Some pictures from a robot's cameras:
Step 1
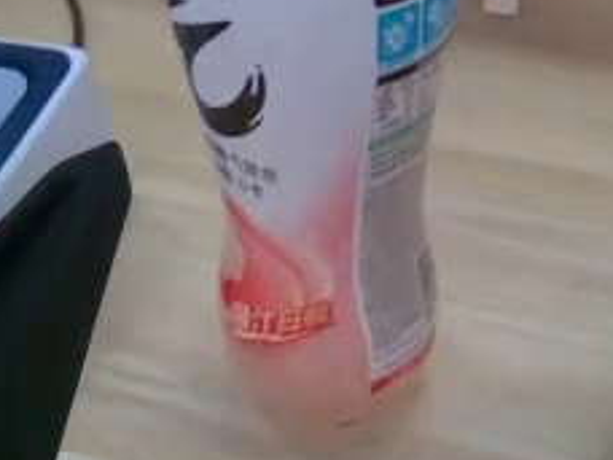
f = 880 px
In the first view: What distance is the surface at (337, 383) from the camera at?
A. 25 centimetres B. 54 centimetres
A

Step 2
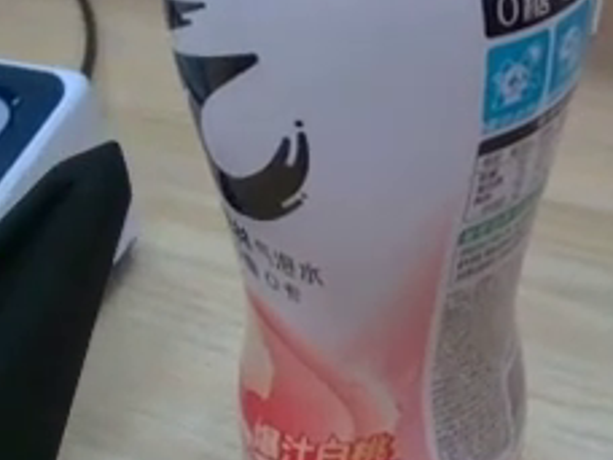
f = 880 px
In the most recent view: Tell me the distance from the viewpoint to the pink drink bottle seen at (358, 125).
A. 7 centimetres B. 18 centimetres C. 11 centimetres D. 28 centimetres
C

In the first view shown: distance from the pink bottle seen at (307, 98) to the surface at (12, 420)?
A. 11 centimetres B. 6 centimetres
A

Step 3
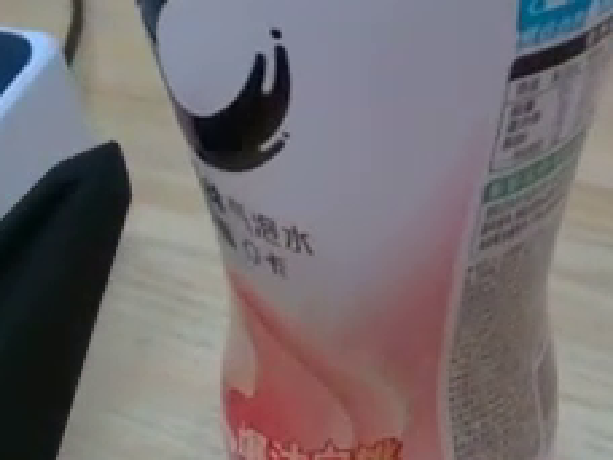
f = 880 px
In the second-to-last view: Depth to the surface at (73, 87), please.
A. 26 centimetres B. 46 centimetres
A

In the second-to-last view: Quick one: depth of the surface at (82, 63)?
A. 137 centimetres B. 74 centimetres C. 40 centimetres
C

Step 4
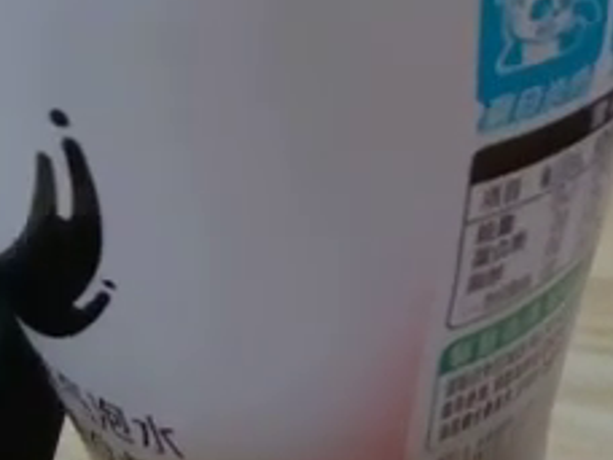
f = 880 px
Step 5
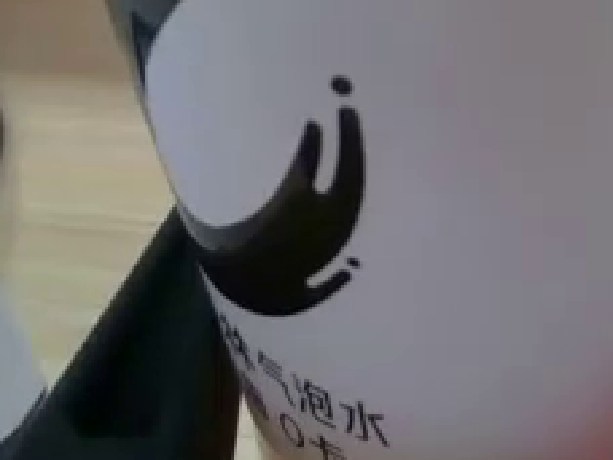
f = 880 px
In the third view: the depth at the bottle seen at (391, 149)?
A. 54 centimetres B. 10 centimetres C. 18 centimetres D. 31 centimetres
B

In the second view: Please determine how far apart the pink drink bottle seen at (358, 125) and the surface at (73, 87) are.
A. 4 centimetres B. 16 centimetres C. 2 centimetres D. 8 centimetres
B

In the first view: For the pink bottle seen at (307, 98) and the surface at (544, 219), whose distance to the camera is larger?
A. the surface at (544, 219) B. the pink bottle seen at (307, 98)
A

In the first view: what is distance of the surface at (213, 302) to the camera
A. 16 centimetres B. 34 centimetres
B

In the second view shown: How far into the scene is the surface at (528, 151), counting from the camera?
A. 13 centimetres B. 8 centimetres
A

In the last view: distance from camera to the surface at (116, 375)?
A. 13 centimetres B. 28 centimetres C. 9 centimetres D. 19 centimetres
C

